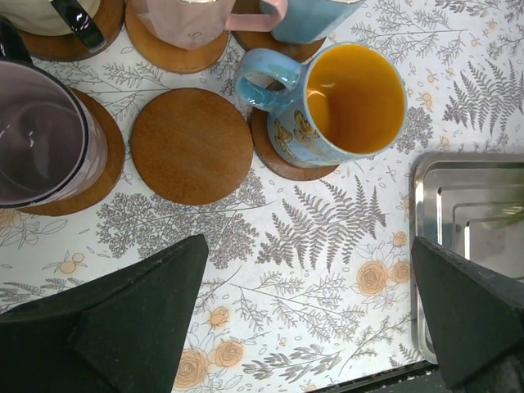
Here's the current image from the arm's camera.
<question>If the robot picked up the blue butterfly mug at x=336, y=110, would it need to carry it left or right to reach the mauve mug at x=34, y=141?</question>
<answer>Left.</answer>
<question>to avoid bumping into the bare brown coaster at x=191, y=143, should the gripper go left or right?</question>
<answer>Right.</answer>
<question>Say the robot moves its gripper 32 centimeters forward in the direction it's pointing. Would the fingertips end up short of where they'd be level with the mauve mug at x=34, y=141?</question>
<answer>Nope.</answer>
